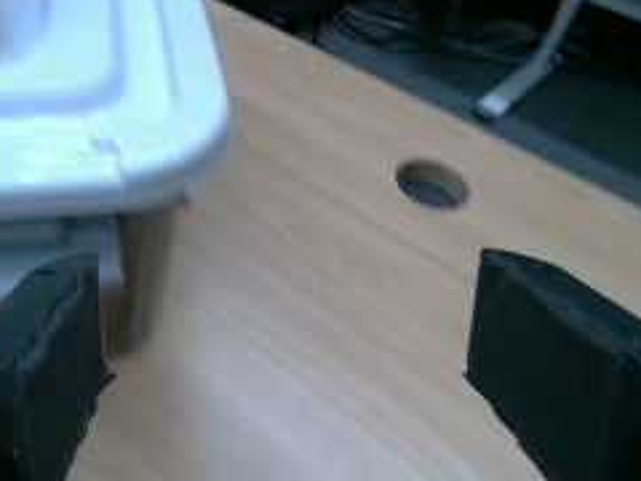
I'd like the distance from the camera to point (594, 305). No need to be exact.
Approx. 8 cm.

I'd like the distance from the camera to point (393, 175). No need to be exact.
Approx. 40 cm.

I'd like the distance from the camera to point (1, 231). No need to be exact.
Approx. 16 cm.

I'd like the distance from the camera to point (626, 233). No need to be exact.
Approx. 40 cm.

I'd like the distance from the camera to point (260, 423). No need to be exact.
Approx. 26 cm.

I'd like the distance from the camera to point (198, 378). No need to be exact.
Approx. 26 cm.

Give me the range from the camera to point (28, 193). No need to be exact.
Approx. 14 cm.

